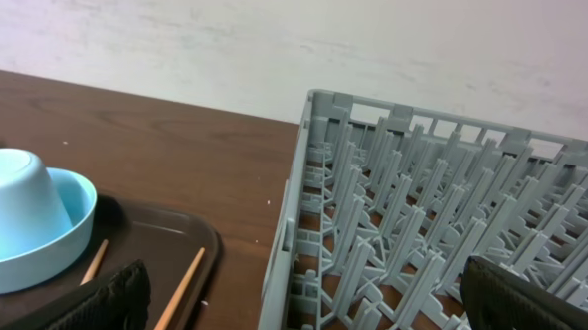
> Between pixel (473,100) and pixel (21,120), what's the distance? Answer in inches. Leave out the unit.
28.4
> depth of pixel (280,67)
Answer in inches. Leave out the unit.
22.5
> is the camera less than 40 inches away from pixel (380,203)
yes
> Which object, pixel (190,283) or pixel (473,100), has more distance to the camera?
pixel (473,100)
> What's the range from the camera to pixel (259,184)? Answer in inches. Leave out the unit.
16.8
